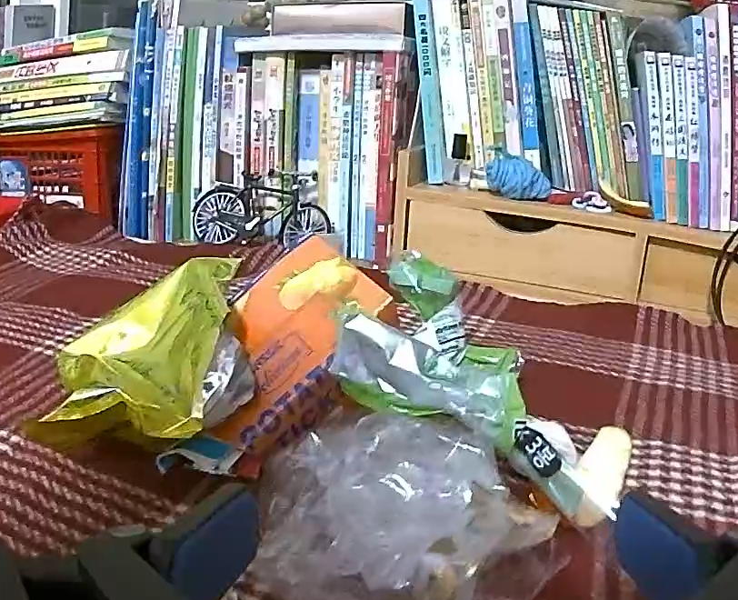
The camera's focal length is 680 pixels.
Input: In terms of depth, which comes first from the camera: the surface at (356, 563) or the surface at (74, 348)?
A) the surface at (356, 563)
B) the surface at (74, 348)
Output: A) the surface at (356, 563)
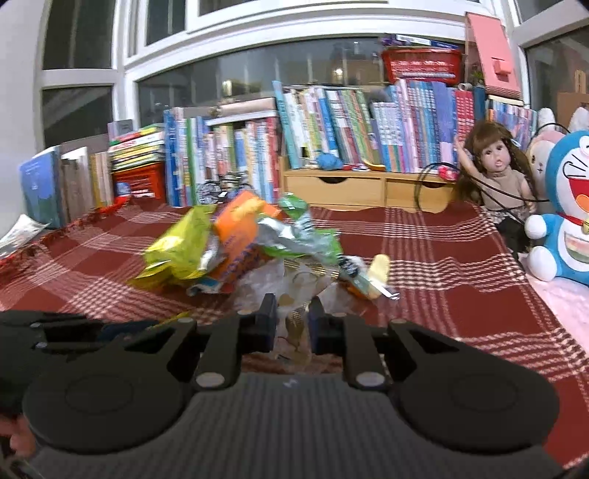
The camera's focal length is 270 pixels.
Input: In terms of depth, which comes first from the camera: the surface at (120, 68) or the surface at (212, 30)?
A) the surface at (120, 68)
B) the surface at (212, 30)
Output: B) the surface at (212, 30)
